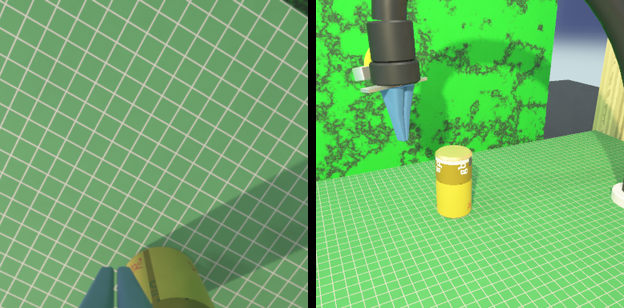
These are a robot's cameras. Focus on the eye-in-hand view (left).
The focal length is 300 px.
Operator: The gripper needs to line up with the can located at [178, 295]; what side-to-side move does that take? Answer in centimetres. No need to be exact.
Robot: right by 4 centimetres
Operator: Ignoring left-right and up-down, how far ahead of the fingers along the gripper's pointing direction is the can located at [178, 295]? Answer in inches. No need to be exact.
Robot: 3 inches
